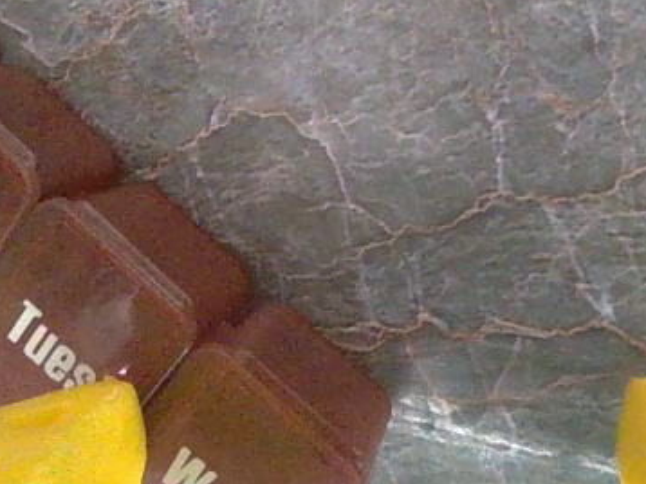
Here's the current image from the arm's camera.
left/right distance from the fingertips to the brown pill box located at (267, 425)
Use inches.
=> Something like 0.6 in to the left.
